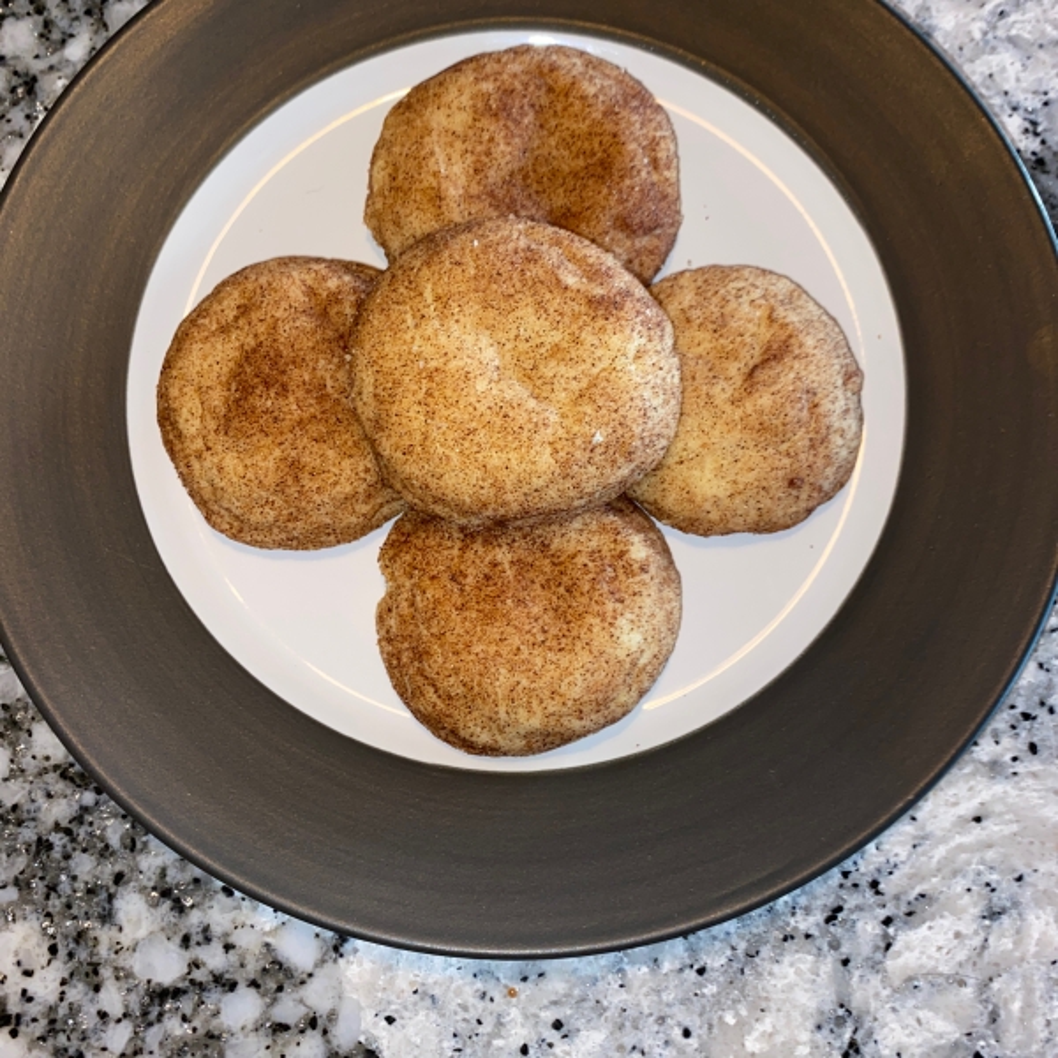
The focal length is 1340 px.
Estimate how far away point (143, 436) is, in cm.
38.2
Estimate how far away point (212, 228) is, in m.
0.38
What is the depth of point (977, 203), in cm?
36.7
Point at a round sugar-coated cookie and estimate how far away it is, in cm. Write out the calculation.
Position in the image: (512, 374)
Edges: (357, 350), (678, 399)
Apparent size = sqrt((678 - 357)^2 + (399 - 350)^2) = 325 px
Real size: about 8.1 cm
Distance from the camera = focal length * real size / apparent size = 1340 * 8.1 / 325 = 33.4 cm
